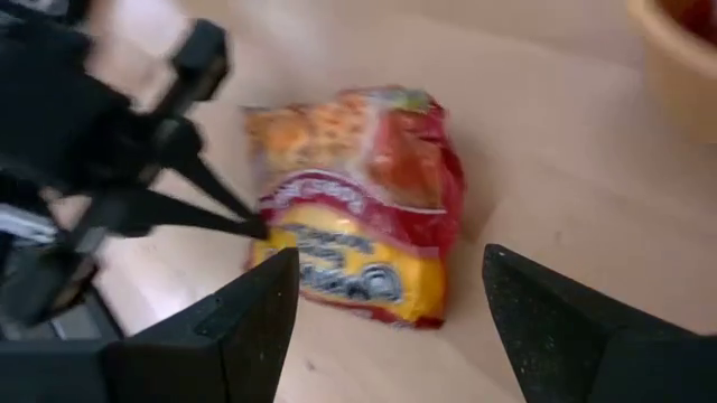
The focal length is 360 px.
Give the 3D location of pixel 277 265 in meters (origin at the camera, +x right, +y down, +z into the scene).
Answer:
(-0.020, 0.015, 0.087)

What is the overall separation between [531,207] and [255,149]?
166 millimetres

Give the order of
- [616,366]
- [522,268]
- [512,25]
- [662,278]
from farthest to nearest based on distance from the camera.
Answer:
[512,25] > [662,278] > [522,268] > [616,366]

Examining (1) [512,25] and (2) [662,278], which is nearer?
(2) [662,278]

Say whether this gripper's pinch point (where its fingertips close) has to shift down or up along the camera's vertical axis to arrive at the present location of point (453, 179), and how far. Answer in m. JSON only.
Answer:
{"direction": "up", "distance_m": 0.029}

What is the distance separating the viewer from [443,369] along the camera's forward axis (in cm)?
17.6

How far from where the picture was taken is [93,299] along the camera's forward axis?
1.254 ft

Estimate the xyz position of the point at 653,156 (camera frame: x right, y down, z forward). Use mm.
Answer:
(114, -18, 139)

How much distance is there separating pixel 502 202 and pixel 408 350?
0.295ft

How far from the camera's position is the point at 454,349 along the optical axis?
174 millimetres

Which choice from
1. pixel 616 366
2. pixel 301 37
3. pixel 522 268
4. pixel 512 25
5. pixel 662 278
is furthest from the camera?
pixel 301 37

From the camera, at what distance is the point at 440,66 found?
0.193 m

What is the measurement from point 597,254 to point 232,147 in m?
0.251

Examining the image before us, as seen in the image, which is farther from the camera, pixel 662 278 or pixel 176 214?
pixel 176 214

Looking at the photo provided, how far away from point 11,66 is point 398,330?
0.206 m

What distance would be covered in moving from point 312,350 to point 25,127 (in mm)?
180

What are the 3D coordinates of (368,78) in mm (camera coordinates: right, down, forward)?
(5, -75, 219)

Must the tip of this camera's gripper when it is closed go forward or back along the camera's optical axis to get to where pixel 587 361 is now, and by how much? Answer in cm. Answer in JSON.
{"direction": "back", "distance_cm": 4.5}

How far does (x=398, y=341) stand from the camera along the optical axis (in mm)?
191

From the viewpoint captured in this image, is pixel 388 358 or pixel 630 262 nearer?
pixel 630 262

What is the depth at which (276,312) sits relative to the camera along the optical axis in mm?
80

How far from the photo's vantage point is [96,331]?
36.7 centimetres

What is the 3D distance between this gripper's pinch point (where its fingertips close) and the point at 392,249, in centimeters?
5.7

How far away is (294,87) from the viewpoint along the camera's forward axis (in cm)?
25.5

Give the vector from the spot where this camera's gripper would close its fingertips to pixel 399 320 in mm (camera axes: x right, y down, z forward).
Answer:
(8, 36, 58)

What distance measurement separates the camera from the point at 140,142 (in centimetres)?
19.4

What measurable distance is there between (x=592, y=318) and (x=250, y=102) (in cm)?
26.9
